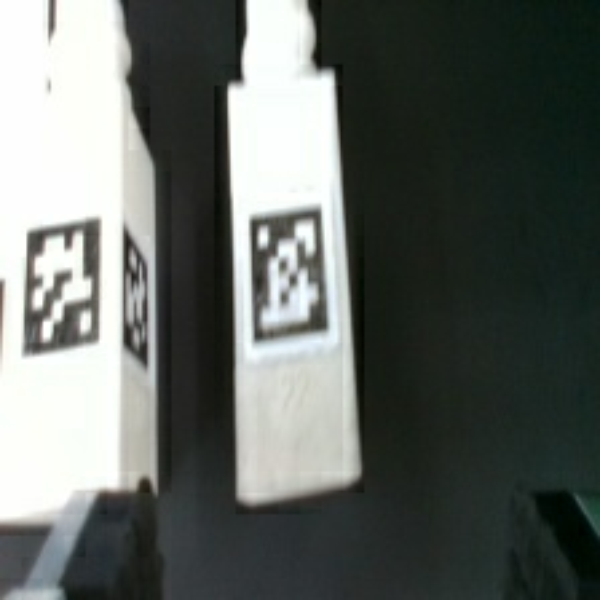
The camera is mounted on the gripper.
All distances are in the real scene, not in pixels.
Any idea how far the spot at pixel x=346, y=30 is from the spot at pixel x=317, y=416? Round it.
approx. 9 centimeters
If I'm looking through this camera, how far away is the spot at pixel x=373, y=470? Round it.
approx. 13 centimeters
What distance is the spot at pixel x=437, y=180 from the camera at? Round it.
approx. 15 centimeters
